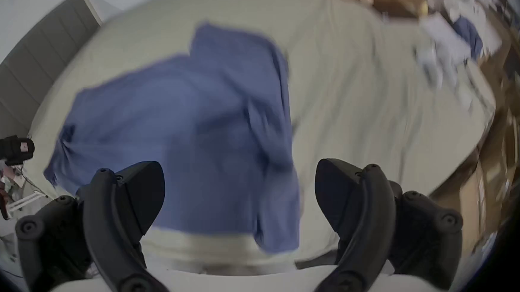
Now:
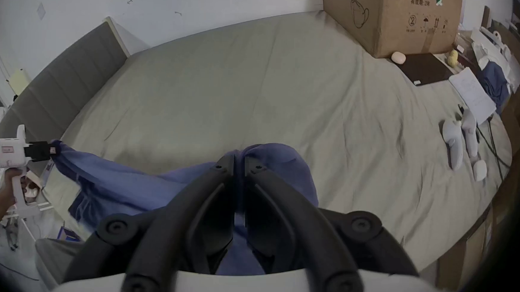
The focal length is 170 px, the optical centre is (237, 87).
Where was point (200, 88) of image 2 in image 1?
[174, 27]
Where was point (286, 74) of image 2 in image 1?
[257, 7]
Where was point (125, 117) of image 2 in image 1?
[100, 68]
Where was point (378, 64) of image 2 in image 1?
[347, 0]
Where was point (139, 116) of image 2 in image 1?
[114, 63]
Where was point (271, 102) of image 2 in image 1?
[243, 27]
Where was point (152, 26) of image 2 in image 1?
out of view
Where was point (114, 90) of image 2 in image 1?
[88, 52]
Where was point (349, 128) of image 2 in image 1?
[322, 41]
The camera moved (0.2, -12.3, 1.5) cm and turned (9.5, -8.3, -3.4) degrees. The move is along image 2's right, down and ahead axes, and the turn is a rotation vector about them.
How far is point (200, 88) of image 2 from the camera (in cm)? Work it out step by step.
Match in image 1: (174, 27)
Lens distortion: too large to triangulate
Estimated depth ≈ 56.5 cm
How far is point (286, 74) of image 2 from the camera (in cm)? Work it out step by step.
Match in image 1: (257, 7)
Lens distortion: too large to triangulate
Estimated depth ≈ 50.6 cm
